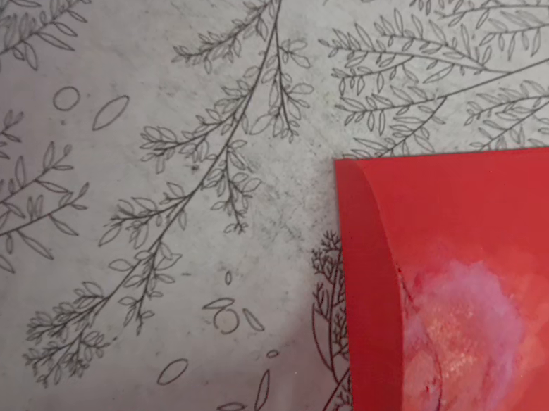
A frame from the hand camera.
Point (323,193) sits 124 millimetres from the camera.
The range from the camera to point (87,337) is 128 millimetres.
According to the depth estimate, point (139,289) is 127 millimetres from the camera.
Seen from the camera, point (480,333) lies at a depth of 110 millimetres.
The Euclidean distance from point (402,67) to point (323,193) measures 39 millimetres.
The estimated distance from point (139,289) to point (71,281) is 16 millimetres.
